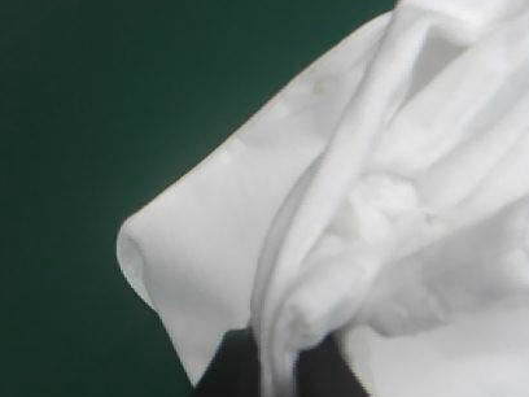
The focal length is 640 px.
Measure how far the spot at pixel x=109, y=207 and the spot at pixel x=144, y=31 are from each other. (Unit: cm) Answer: approx. 9.8 cm
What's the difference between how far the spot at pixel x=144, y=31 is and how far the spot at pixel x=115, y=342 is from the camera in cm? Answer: approx. 4.9 cm
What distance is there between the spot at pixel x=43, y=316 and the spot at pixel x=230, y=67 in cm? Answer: approx. 15.1 cm
